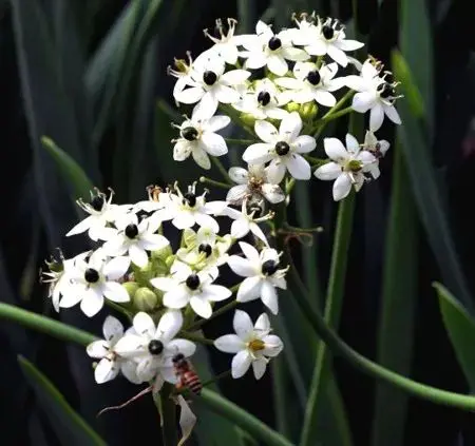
Of the spot at pixel column 412, row 139 and the star-shaped white flower seen at column 154, row 346, the one farther from the camera is the spot at pixel column 412, row 139.
The camera sees the spot at pixel column 84, row 189 at a depth of 529 millimetres.
Along the camera's viewing axis, the flower cluster seen at column 169, row 282 is 366 millimetres out.
For the spot at pixel column 328, row 74 versus the white flower seen at column 190, row 289, the deeper object is the spot at pixel column 328, row 74.
The camera sees the white petal seen at column 269, row 296 at a depth of 380 millimetres.
The camera sees the spot at pixel column 280, row 72 at a depth of 420 millimetres.
The vector from the spot at pixel column 412, row 139 to the flower cluster seen at column 169, row 282 has a length of 215 millimetres.
